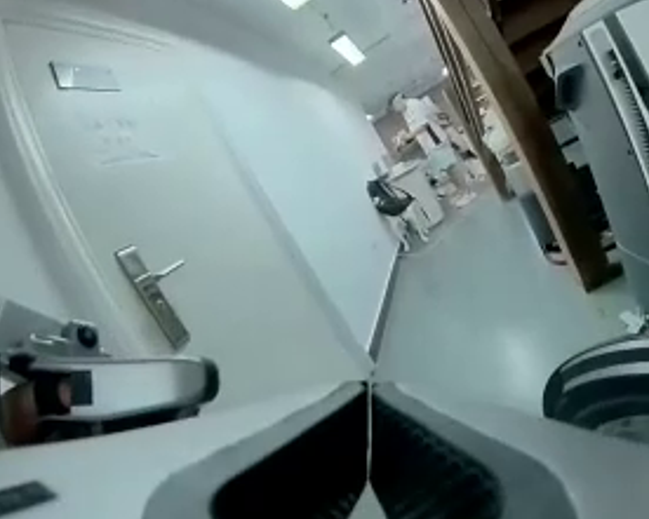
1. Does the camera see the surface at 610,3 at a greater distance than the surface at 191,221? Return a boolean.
false
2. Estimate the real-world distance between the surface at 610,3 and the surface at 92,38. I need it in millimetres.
The actual distance between the surface at 610,3 and the surface at 92,38 is close to 1656 millimeters.
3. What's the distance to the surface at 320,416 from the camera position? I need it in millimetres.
The image puts the surface at 320,416 at a depth of 96 millimeters.
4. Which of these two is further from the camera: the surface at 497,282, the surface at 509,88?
In this photo, of the surface at 497,282 and the surface at 509,88, the more distant one is the surface at 497,282.
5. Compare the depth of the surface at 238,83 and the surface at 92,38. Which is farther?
Of the surface at 238,83 and the surface at 92,38, the more distant from the viewpoint is the surface at 238,83.
